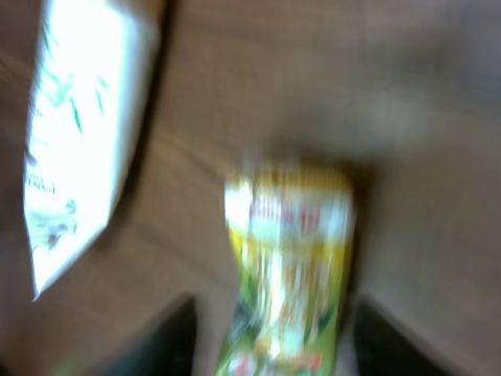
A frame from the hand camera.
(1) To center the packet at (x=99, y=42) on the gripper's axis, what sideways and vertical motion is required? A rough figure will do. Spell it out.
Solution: three inches left / three inches up
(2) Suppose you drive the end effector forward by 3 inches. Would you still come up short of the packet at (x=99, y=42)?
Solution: yes
